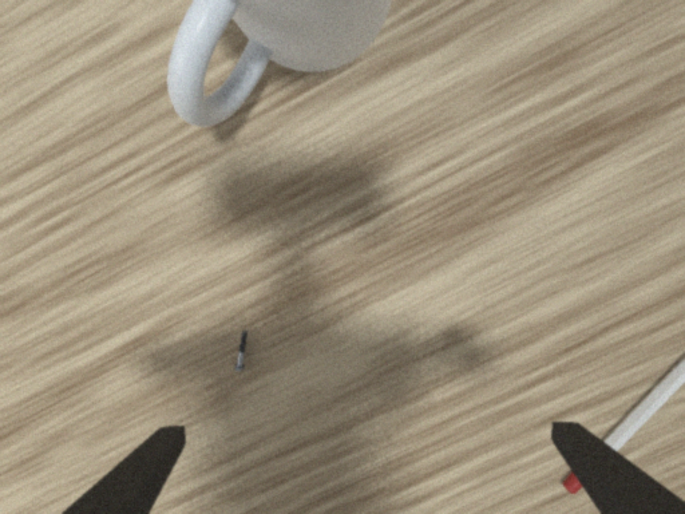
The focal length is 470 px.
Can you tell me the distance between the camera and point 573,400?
0.776 feet

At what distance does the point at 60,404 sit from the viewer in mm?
238

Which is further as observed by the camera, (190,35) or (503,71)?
(503,71)

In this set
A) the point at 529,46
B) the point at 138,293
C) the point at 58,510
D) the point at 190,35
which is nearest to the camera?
the point at 190,35

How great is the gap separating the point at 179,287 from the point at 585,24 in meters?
0.217

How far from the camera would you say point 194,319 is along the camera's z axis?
228 millimetres

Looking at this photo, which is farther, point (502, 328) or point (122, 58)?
point (502, 328)

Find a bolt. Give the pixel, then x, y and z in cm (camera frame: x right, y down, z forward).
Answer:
(241,352), at (-4.9, 4.7, 22.8)

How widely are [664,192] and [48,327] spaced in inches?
11.80

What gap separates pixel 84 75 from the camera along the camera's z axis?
206 mm

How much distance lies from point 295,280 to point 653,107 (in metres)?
0.180

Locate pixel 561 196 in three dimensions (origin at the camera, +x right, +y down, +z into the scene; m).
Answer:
(0.101, -0.028, 0.216)

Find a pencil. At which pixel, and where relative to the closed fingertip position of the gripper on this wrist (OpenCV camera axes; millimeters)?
(638, 416), offset (140, 33, 108)

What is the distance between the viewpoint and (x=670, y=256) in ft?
0.727

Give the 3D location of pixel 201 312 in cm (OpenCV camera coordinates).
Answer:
(-6.9, 2.7, 22.8)

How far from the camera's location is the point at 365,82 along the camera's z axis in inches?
8.12

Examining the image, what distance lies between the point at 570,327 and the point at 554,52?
0.127 metres

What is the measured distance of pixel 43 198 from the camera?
0.217 metres

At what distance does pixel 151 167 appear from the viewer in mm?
214
